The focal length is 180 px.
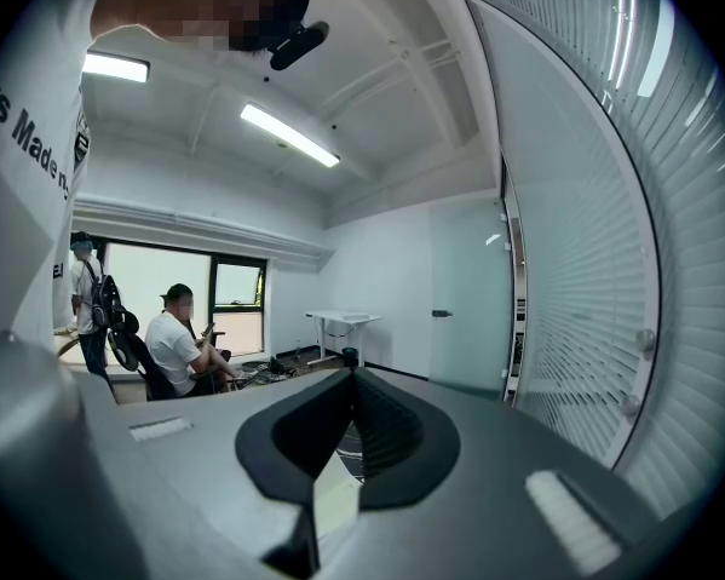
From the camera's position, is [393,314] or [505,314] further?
[393,314]

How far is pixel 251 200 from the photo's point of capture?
232.1 cm

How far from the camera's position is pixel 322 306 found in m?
3.46

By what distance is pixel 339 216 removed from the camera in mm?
3289

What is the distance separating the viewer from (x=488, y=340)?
5.664 feet

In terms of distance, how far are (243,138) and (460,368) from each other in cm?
395.4

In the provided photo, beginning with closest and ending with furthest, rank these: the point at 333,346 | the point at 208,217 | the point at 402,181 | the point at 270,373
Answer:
the point at 208,217
the point at 270,373
the point at 402,181
the point at 333,346

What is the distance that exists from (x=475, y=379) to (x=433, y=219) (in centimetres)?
191.0

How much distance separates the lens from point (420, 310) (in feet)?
7.47

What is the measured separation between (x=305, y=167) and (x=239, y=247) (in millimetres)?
1667

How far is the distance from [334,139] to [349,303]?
2.44 metres

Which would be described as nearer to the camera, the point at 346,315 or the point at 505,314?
the point at 505,314

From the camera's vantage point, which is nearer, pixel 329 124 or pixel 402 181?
pixel 329 124

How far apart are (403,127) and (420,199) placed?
3.311 ft

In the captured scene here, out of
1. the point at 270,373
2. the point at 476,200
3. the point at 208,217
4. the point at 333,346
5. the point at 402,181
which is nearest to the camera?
the point at 208,217

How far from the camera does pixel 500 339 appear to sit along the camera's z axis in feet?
5.46

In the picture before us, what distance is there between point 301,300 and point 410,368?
7.203ft

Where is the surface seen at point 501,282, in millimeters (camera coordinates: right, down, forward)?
(1461, -60, 1677)

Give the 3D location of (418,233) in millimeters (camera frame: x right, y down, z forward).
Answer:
(739, -745, 2305)

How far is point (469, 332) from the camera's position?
1.83 m

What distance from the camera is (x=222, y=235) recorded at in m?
1.98

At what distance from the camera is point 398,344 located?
96.55 inches

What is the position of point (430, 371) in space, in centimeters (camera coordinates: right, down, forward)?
(80.3, 96.4, 203.1)
